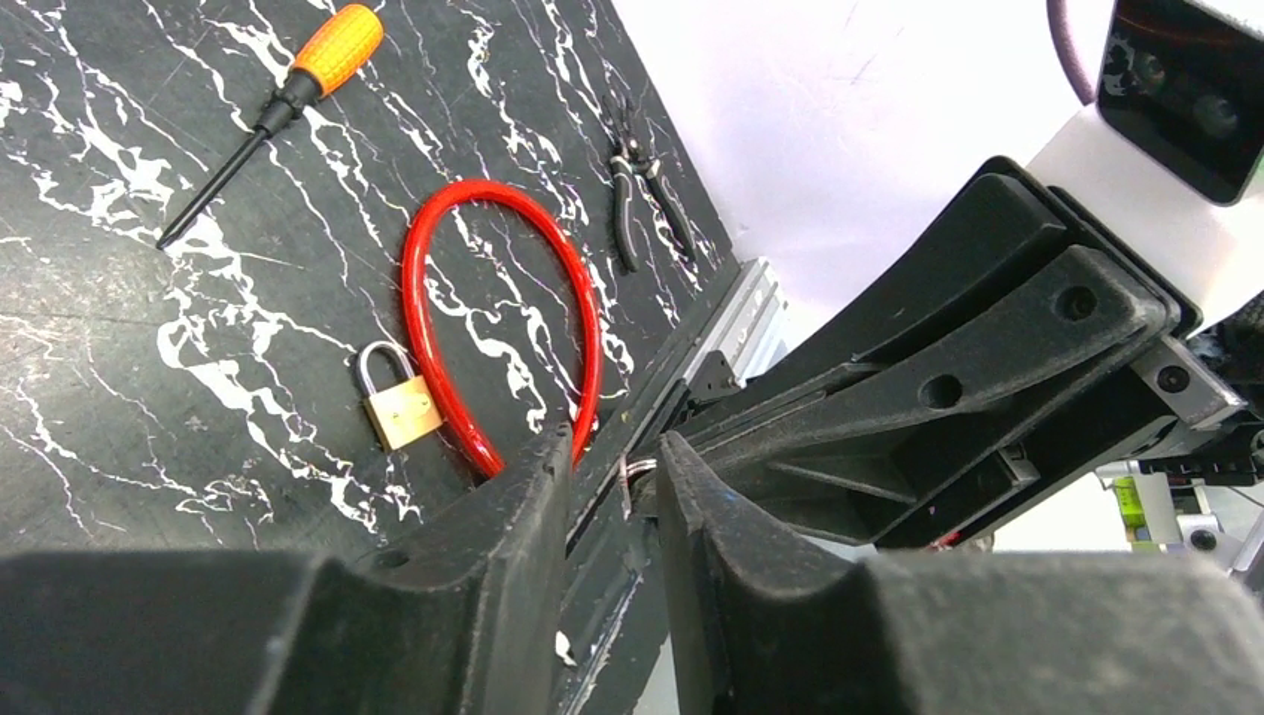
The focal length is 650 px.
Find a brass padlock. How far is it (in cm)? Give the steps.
Position in the image: (401, 408)
Endpoints: (370, 344), (415, 438)
Span in the image = sqrt((415 - 370)^2 + (438 - 344)^2) = 104 px
Real span: about 5.8 cm
Distance = focal length * real span / span in the image = 650 * 5.8 / 104 = 36.2 cm
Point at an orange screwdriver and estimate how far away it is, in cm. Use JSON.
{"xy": [336, 52], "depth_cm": 34.8}
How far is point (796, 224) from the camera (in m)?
0.72
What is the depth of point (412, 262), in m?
0.37
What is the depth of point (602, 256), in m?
0.54
